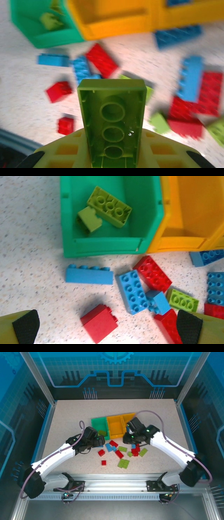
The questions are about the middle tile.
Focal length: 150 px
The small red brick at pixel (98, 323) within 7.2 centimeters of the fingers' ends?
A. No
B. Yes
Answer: A
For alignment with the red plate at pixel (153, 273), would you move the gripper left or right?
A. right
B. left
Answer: A
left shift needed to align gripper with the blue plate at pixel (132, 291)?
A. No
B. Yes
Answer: A
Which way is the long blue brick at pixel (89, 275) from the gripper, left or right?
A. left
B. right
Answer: A
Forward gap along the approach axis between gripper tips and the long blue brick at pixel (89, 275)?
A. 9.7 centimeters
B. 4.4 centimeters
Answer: A
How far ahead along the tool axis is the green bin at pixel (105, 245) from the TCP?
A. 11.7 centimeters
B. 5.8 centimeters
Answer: A
